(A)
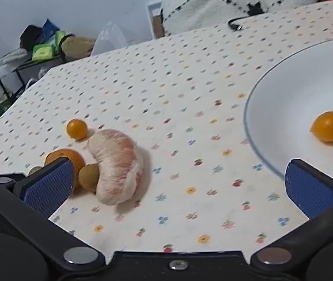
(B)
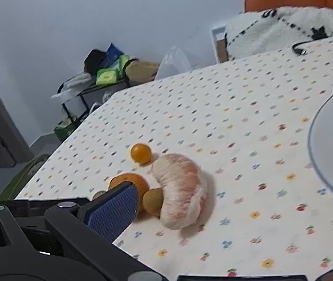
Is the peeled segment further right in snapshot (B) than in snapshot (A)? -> Yes.
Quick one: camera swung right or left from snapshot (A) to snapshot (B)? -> Left.
